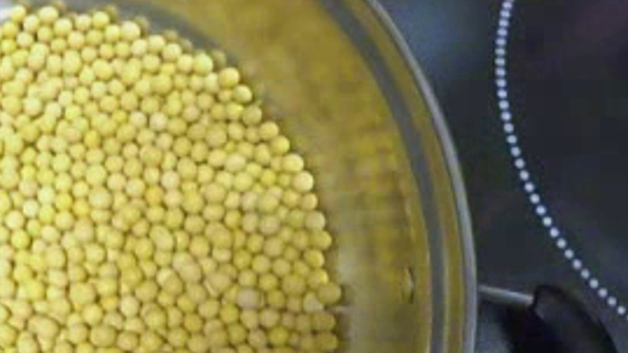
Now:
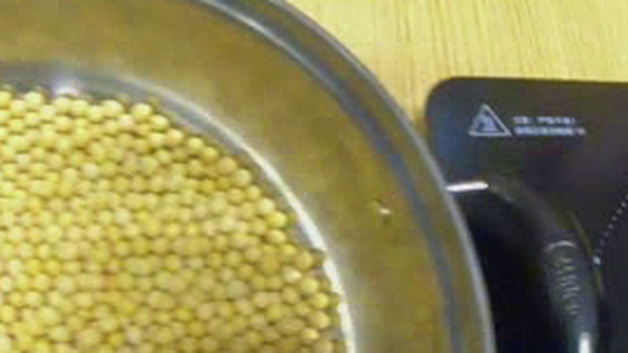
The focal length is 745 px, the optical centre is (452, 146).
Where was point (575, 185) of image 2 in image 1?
out of view
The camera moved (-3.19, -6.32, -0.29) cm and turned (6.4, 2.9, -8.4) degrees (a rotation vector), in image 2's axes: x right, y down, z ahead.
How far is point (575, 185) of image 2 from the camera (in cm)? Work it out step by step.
In image 1: out of view, so can't triangulate
Depth by eye ≈ 24.0 cm
